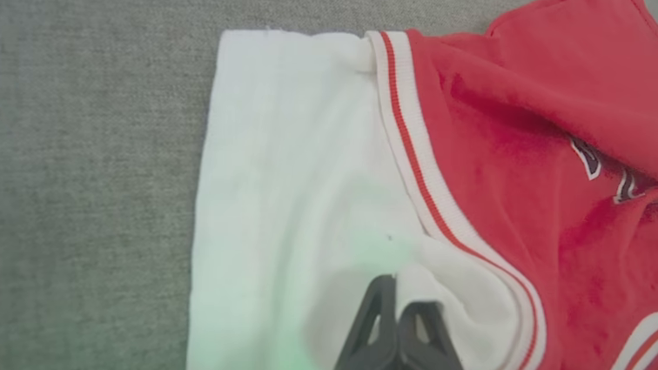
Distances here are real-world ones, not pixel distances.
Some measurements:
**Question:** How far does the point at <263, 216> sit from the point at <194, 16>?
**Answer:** about 7.4 cm

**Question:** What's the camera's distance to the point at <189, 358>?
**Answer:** about 10.7 cm

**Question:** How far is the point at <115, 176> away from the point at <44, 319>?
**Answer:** about 3.7 cm

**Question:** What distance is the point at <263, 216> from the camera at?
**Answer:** about 11.8 cm

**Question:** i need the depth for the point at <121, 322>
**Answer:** about 10.7 cm

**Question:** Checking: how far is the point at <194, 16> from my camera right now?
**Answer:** about 15.0 cm

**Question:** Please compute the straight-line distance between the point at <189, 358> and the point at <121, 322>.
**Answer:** about 1.7 cm

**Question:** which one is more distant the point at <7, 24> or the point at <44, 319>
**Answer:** the point at <7, 24>

